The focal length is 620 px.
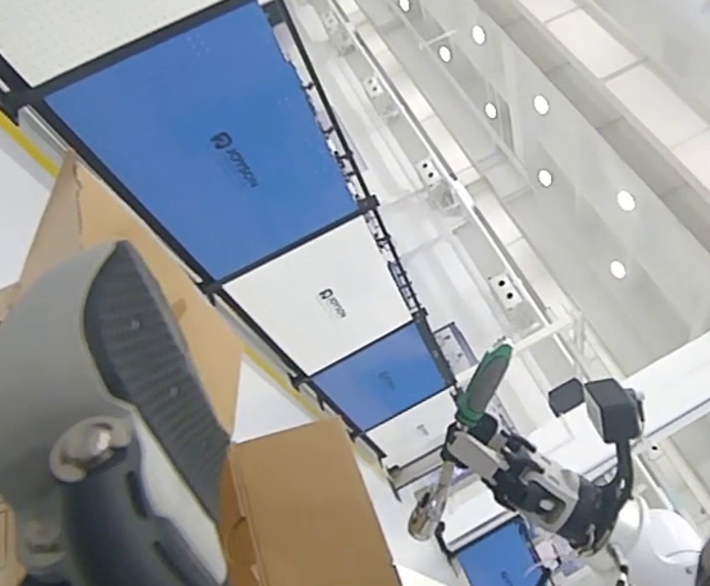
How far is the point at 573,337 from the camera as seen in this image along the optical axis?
690.1 cm

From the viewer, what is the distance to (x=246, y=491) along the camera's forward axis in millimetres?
670

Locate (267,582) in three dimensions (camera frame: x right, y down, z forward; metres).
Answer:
(-0.083, 0.277, 0.614)

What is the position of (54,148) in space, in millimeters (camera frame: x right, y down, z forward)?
(-1288, -626, 2794)

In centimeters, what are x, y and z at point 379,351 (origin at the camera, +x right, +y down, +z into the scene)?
(21.3, 47.3, 499.0)

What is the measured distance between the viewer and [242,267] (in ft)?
12.367

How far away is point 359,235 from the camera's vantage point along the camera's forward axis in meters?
3.875

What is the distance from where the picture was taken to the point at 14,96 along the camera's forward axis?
99.20 inches

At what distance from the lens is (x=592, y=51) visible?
560.6 cm

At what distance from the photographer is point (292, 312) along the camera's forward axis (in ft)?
14.019

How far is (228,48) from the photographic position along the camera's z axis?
2.619m

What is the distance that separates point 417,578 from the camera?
2120 millimetres
